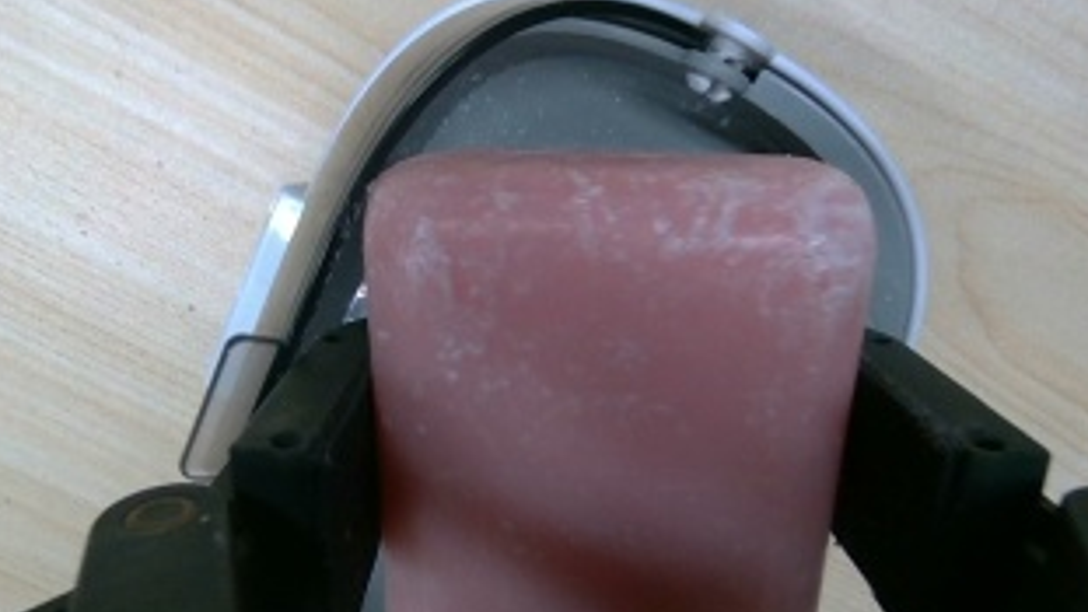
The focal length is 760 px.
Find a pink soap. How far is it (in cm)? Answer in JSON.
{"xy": [617, 299], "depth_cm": 7.2}
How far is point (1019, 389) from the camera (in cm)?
16.1
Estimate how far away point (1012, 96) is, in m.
0.144
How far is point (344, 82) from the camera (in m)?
0.145
